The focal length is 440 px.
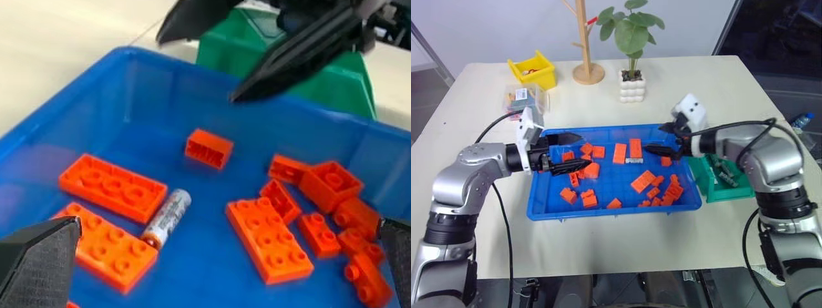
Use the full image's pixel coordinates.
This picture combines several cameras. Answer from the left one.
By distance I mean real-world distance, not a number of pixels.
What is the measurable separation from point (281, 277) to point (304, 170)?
3.96 inches

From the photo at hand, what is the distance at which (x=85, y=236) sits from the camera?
23.3cm

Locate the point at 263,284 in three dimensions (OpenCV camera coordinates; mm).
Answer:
(32, 74, 243)

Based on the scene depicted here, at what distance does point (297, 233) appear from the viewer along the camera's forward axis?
281mm

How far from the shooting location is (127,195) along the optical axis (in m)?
0.26

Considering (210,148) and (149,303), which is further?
(210,148)

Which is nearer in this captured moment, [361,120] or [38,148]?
[38,148]

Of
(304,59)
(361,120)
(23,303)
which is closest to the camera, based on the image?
(23,303)

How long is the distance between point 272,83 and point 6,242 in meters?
0.17

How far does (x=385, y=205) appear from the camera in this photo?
311 millimetres

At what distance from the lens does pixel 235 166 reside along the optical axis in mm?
330

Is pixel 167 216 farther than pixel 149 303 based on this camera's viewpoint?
Yes

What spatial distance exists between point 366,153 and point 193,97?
0.434ft

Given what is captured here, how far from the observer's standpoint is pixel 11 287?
0.06 metres

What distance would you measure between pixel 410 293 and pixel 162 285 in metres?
0.16

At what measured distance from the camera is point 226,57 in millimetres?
346

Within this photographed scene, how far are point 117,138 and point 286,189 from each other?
12.9cm

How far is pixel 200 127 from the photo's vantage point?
0.34 meters

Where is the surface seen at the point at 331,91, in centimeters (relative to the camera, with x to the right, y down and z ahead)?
(9.7, -4.7, 34.5)

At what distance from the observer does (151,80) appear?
332 millimetres

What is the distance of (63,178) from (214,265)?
0.345 feet

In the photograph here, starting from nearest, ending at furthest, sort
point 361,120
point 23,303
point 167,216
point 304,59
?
point 23,303 < point 304,59 < point 167,216 < point 361,120

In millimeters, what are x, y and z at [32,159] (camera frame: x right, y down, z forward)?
(-91, 3, 228)
